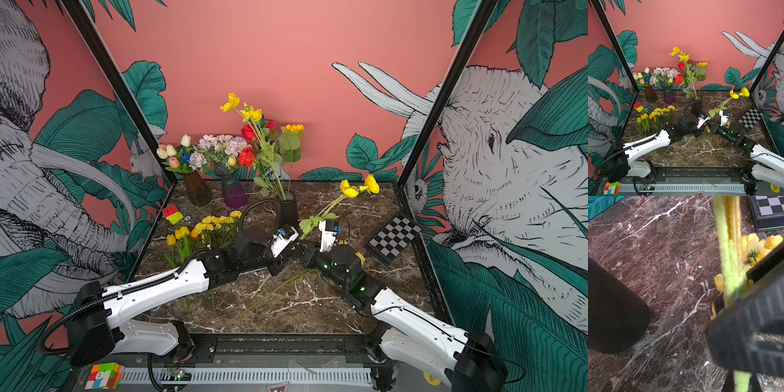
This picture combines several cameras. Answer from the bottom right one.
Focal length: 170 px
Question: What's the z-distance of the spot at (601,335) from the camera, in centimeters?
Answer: around 28cm

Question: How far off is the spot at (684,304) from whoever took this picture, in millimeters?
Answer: around 355mm

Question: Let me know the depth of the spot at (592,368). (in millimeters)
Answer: around 348mm

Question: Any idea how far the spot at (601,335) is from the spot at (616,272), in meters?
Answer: around 0.18m

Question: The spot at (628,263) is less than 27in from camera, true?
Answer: yes

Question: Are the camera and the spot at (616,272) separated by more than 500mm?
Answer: no

